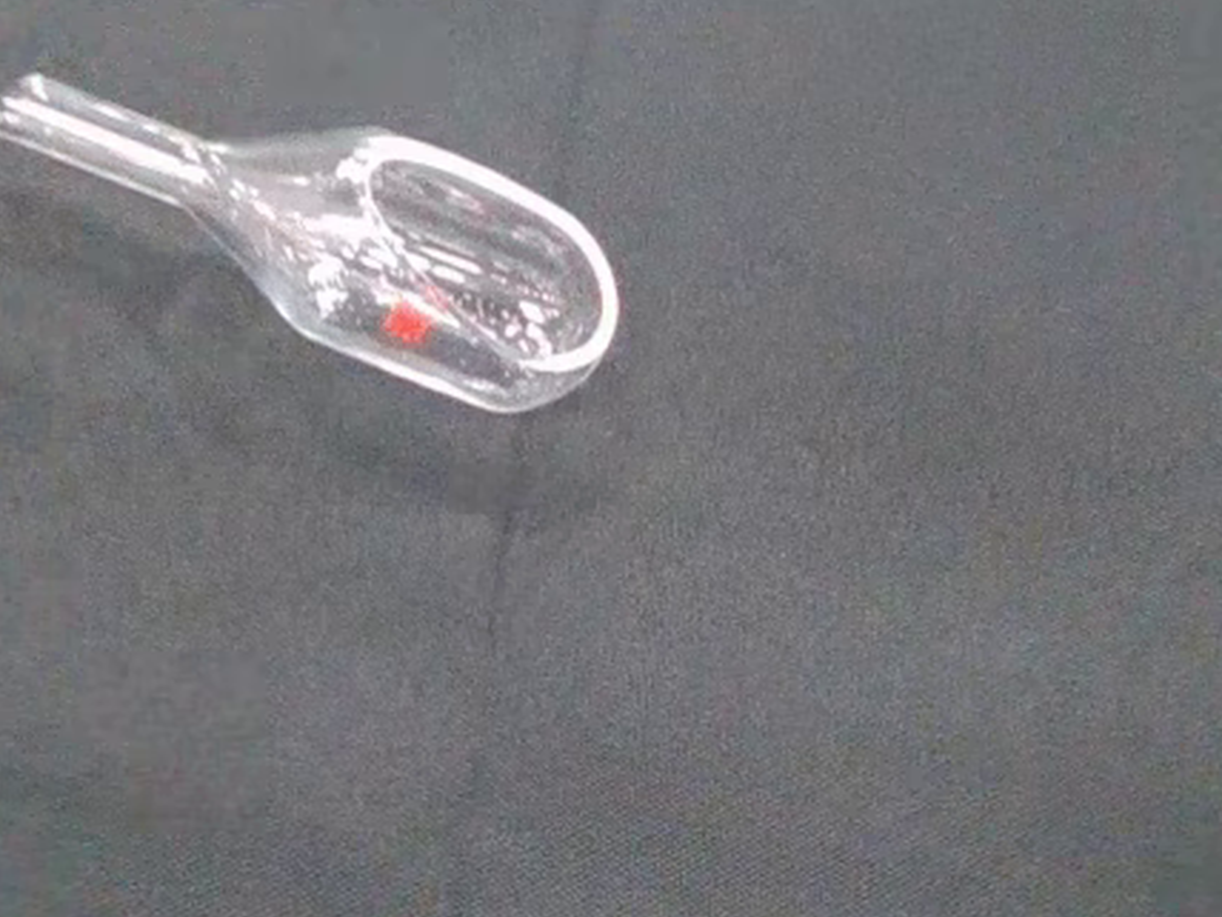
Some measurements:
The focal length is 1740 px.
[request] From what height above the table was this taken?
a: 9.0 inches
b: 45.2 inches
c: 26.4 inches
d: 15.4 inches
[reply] a
